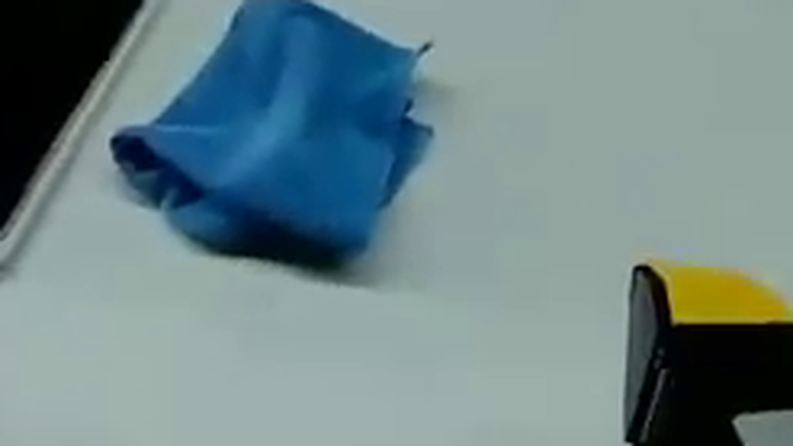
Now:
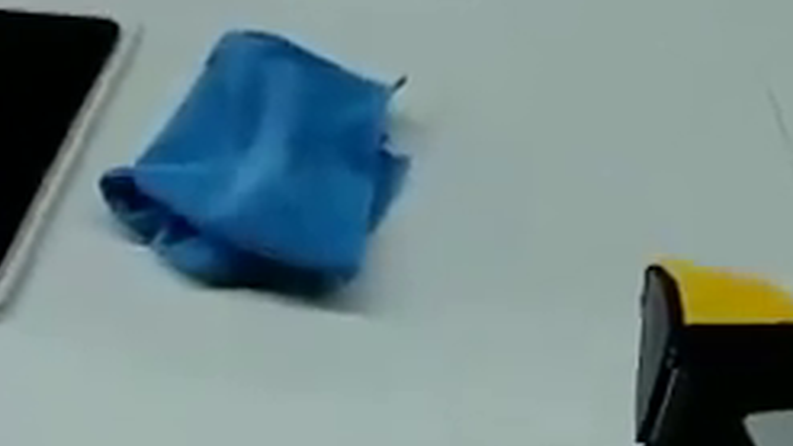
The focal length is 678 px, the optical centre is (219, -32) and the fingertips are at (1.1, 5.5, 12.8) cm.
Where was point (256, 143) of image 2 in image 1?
[273, 107]
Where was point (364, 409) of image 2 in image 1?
[368, 390]
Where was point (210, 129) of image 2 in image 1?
[228, 92]
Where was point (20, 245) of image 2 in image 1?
[28, 203]
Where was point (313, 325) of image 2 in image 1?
[321, 298]
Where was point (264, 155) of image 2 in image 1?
[281, 119]
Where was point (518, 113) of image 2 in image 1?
[547, 85]
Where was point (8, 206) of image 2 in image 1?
[18, 165]
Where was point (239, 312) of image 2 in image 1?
[246, 281]
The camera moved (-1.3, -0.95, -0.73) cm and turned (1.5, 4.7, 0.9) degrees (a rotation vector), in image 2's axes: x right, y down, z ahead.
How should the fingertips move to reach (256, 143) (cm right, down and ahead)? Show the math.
Match in image 1: (273, 107)
Lens distortion: small
Without the rotation = (273, 107) rotated by (-1.5, -4.7, -0.9) degrees = (220, 125)
Shift in x = 220 - 256 = -36 px
Pixels from centre = 220 - 219 = 1 px
Depth = (focal length * move right - pixels from centre * move ahead) / shift = (678 * (-1.3) - 1 * (-0.73)) / (-36) = (-881.4 - (-0.73)) / (-36) = -880.67 / (-36) = 24.5 cm
Right of the camera ~ 1.4 cm
Down from the camera ~ 6.5 cm
From the fingertips = (right, down, depth) - fingertips = (1.4, 6.5, 24.5) - (1.1, 5.5, 12.8) = (0.3, 1.0, 11.7) cm
Would closing now pinch that exact spot? no
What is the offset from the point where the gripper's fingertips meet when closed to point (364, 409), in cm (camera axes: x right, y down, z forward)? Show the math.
Match in image 1: (368, 390)
Lens distortion: significant, but it mostly cancels in the depth
Without the rotation = (368, 390) rotated by (-1.5, -4.7, -0.9) degrees = (319, 406)
Shift in x = 319 - 364 = -45 px
Pixels from centre = 319 - 219 = 100 px
Depth = (focal length * move right - pixels from centre * move ahead) / shift = (678 * (-1.3) - 100 * (-0.73)) / (-45) = (-881.4 - (-73)) / (-45) = -808.4 / (-45) = 18.0 cm
Right of the camera ~ 4.6 cm
Down from the camera ~ 14.1 cm
From the fingertips = (right, down, depth) - fingertips = (4.6, 14.1, 18.0) - (1.1, 5.5, 12.8) = (3.5, 8.6, 5.2) cm
Would closing now pinch that exact spot? no
